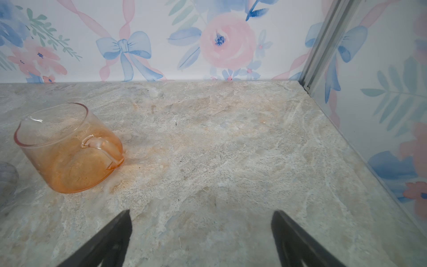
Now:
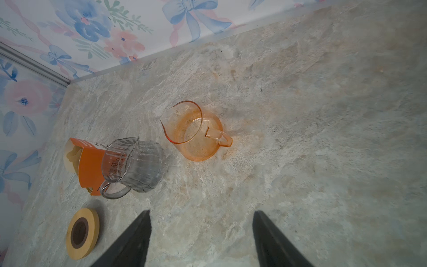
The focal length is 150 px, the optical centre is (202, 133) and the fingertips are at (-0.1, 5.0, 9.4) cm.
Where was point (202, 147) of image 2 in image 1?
[86, 176]
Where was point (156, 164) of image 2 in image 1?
out of view
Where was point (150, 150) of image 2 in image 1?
out of view
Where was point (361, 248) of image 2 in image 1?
out of view
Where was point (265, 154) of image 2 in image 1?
[166, 186]
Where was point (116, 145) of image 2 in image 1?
out of view
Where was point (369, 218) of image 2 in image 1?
[268, 261]
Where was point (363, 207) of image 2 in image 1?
[262, 247]
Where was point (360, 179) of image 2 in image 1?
[257, 212]
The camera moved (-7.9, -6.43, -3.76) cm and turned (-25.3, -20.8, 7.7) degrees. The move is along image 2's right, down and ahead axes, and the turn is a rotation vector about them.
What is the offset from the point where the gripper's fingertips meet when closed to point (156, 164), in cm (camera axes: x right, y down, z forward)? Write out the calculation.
In image 1: out of view, so can't triangulate
Depth ≈ 31.3 cm
Right of the camera ≈ -9.5 cm
Down from the camera ≈ 6.1 cm
From the fingertips = (right, down, depth) - fingertips = (-9.5, 6.1, 31.3) - (-0.1, 5.0, 9.4) = (-9.4, 1.1, 21.9) cm
Would the fingertips close on that exact spot? no
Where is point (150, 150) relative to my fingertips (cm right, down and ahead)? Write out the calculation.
In image 1: out of view, so can't triangulate
Depth ≈ 31.5 cm
Right of the camera ≈ -10.9 cm
Down from the camera ≈ 3.3 cm
From the fingertips = (right, down, depth) - fingertips = (-10.9, 3.3, 31.5) - (-0.1, 5.0, 9.4) = (-10.8, -1.7, 22.1) cm
Would the fingertips close on that exact spot? no
